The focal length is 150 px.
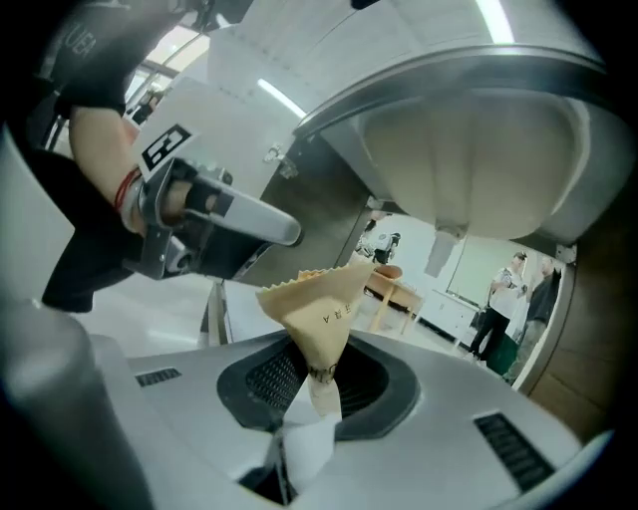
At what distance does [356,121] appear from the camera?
11.91 inches

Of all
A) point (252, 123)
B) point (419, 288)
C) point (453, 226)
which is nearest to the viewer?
point (453, 226)

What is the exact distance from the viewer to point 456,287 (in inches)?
101.84

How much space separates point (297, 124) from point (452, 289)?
3897mm

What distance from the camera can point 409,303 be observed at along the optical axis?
1.23m

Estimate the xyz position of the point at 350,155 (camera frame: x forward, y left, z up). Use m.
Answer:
(0.459, -0.103, 0.345)

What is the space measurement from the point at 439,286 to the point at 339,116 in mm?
3836

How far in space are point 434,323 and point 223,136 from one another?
355.7 cm

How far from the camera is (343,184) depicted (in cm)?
53.1

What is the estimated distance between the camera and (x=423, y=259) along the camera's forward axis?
10.717 feet

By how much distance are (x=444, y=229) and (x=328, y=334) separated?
31.9 cm

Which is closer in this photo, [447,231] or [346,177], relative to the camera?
[447,231]

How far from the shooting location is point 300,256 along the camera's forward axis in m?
0.53

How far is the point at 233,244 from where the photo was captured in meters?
0.13

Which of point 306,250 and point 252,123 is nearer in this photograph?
point 252,123

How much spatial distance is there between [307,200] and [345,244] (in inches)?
10.15

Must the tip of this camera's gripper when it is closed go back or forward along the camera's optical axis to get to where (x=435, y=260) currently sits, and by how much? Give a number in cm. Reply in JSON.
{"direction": "forward", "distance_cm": 15.7}

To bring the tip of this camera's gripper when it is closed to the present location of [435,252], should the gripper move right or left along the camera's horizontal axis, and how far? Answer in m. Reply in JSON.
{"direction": "right", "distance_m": 0.241}

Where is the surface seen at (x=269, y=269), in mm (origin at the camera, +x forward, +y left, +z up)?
(479, 168, -46)

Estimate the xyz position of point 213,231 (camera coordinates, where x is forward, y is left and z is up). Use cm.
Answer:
(12.1, 9.8, 2.2)

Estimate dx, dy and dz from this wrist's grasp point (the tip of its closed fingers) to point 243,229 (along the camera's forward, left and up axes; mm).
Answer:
(4, 54, 74)

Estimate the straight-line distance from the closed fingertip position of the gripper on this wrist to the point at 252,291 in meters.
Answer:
0.39

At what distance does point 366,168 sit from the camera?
48.7cm

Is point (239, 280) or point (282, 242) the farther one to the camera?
point (239, 280)

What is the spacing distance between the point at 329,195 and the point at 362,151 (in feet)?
0.60

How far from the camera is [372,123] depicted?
0.855ft

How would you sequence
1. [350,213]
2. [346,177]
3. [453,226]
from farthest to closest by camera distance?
1. [350,213]
2. [346,177]
3. [453,226]
